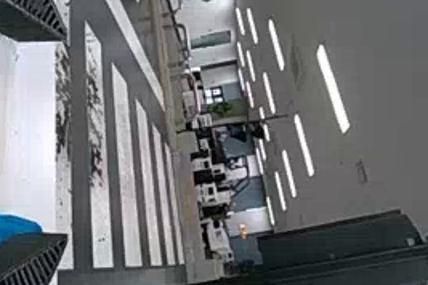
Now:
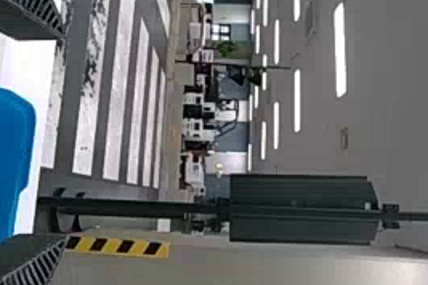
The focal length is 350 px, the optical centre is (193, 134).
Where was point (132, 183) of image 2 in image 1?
[156, 264]
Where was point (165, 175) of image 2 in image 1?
[189, 247]
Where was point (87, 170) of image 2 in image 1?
[108, 262]
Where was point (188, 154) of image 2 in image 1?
[208, 221]
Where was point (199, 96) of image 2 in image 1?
[206, 161]
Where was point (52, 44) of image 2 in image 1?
[51, 150]
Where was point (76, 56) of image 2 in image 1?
[80, 150]
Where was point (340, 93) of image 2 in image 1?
[345, 129]
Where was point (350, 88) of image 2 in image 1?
[353, 122]
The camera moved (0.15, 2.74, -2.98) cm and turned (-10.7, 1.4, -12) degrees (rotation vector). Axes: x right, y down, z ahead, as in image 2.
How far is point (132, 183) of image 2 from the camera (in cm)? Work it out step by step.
In image 1: (156, 264)
Lens distortion: small
Without the rotation = (156, 264) rotated by (10.7, -1.4, 12) degrees = (131, 184)
Parallax in x = 131 - 132 = -1 px, too small to triangulate
Estimated depth ≈ 454.9 cm
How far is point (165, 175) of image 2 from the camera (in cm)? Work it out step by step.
In image 1: (189, 247)
Lens distortion: small
Without the rotation = (189, 247) rotated by (10.7, -1.4, 12) degrees = (165, 175)
Parallax in x = 165 - 165 = 0 px, too small to triangulate
Estimated depth ≈ 720.8 cm
